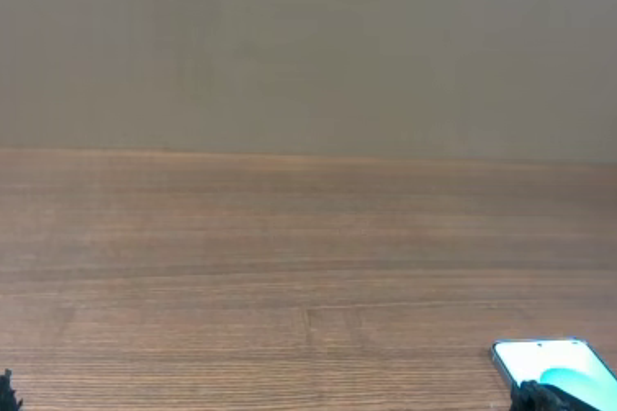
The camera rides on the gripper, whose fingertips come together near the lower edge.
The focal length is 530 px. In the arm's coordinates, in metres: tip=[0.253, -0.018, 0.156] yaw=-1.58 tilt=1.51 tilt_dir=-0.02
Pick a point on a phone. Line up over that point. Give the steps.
Phone: at (557, 362)
Where the gripper would land: below the image
Gap right in the image ≈ 0.195 m
Gap up in the image ≈ 0.187 m
Image right, in the arm's axes = (cos(yaw), sin(yaw)) = (cos(-1.58), sin(-1.58)) = (-0.009, -1.000)
Image up, in the arm's axes = (-sin(yaw), cos(yaw)) = (1.000, -0.009)
Move = gap right × image right + gap up × image up = 0.195 × (-0.009, -1.000) + 0.187 × (1.000, -0.009) = (0.185, -0.197) m
New position = tip + move = (0.253, -0.018) + (0.185, -0.197) = (0.438, -0.215) m
Length of the move = √(0.185² + (-0.197)²) = 0.270 m
Lined up before the move (within 0.02 m)? 0.270 ≥ 0.02, so no
